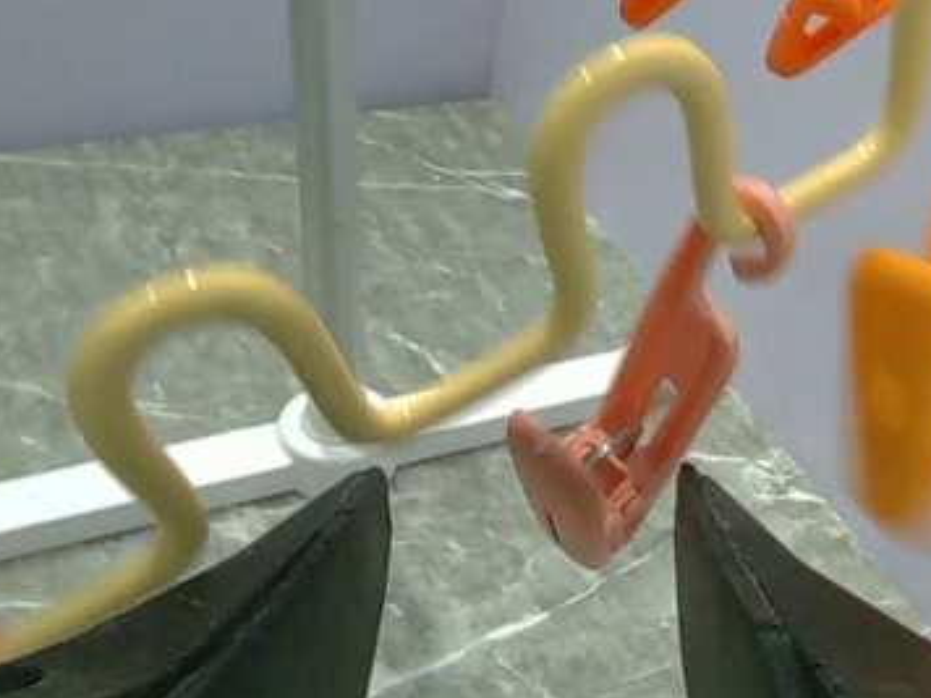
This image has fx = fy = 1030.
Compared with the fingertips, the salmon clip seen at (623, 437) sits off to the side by 1.4 cm right.
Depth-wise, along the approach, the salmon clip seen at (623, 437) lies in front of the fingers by 0.9 cm.
